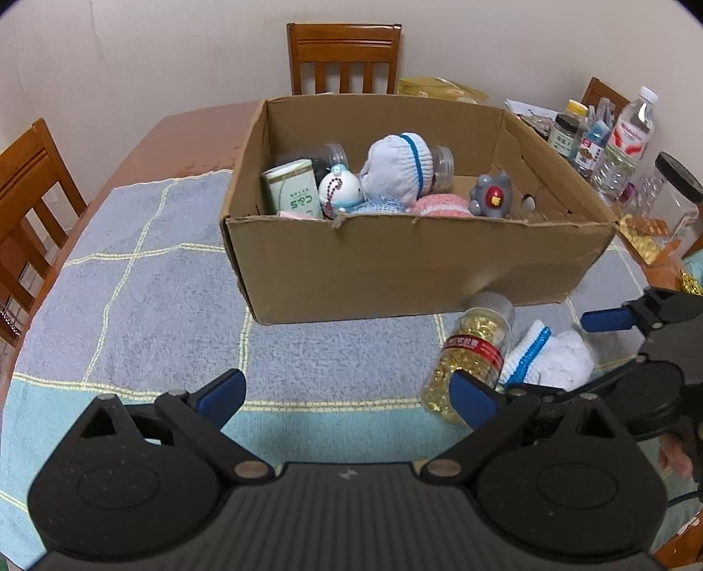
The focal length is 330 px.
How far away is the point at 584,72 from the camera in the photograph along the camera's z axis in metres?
0.894

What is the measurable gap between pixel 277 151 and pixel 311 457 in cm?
31.6

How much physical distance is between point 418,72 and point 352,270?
3.852 ft

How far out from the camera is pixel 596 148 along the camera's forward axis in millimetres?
391

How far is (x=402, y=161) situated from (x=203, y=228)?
213 mm

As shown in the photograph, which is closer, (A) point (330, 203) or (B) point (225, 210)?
(B) point (225, 210)

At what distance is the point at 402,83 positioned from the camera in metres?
0.464

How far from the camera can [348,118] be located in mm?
324

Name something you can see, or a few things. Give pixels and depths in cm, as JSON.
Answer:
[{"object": "blue mat", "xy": [145, 281], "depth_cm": 27.3}, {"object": "capsule bottle", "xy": [472, 356], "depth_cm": 19.2}, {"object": "cardboard box", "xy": [413, 272], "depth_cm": 20.9}, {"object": "rolled white sock", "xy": [558, 358], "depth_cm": 19.9}]

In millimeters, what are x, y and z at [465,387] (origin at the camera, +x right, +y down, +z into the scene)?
(47, 37, 123)

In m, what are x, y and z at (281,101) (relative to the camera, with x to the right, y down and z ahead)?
(-0.070, -0.206, 0.300)

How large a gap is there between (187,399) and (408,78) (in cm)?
56.8

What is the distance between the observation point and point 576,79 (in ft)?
3.061

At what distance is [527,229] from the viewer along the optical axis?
182 millimetres

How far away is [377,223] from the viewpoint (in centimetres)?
17.2

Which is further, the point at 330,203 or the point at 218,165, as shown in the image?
the point at 218,165

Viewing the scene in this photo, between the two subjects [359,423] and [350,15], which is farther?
[350,15]

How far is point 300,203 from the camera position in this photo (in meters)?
0.295
